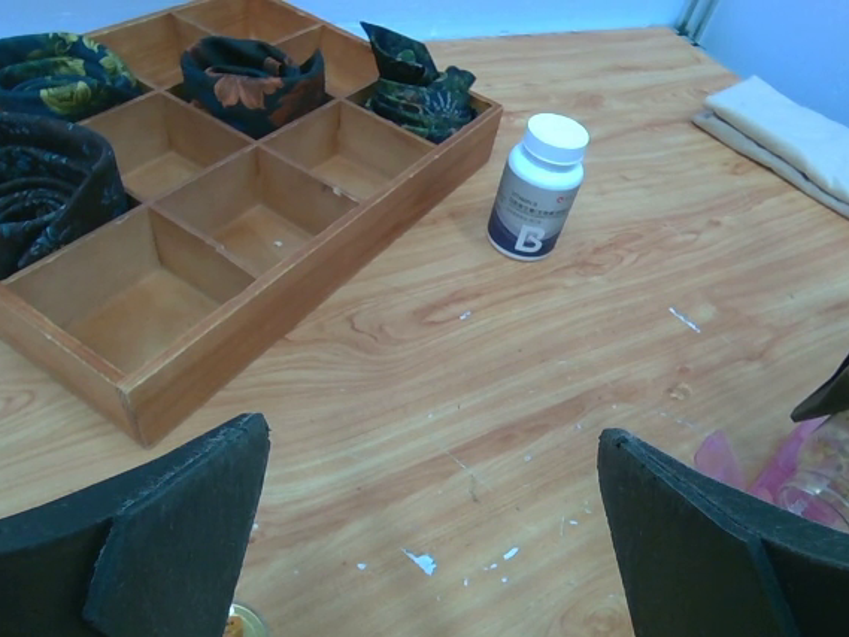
The z-distance from the camera to the white-capped bottle at (542,178) is 0.360 m.
The wooden tray at (240,231) is located 0.276 m from the end effector's fingertips.
